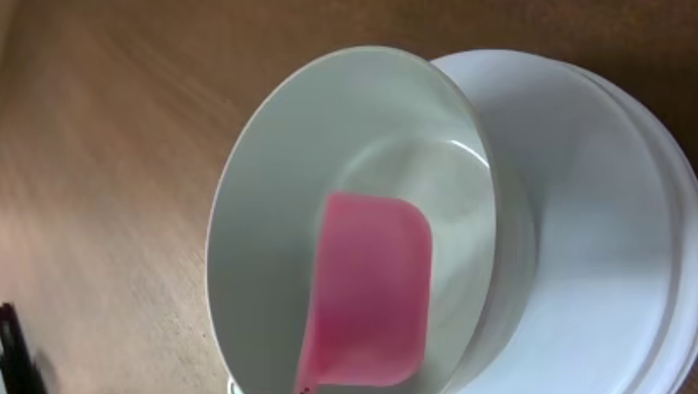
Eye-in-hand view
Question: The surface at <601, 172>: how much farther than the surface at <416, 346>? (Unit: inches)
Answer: 1 in.

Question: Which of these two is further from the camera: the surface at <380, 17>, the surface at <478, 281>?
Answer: The surface at <380, 17>, it's more distant.

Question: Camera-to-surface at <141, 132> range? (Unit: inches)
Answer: Approximately 18 in.

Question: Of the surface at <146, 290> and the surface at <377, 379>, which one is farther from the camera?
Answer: I think the surface at <146, 290>.

